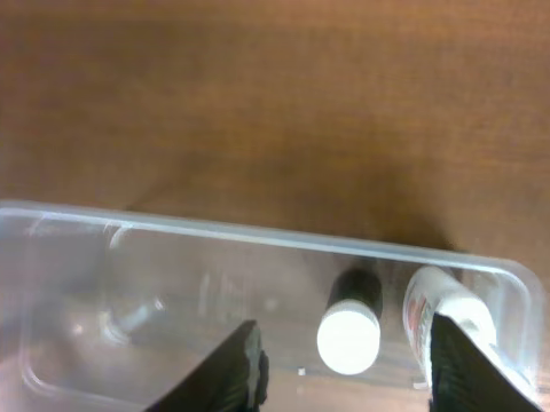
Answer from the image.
Compared with the fingertips, the white cap at (350, 324) sits off to the side by 1 centimeter right.
The camera's distance to the white cap at (350, 324) comes out to 18 centimeters.
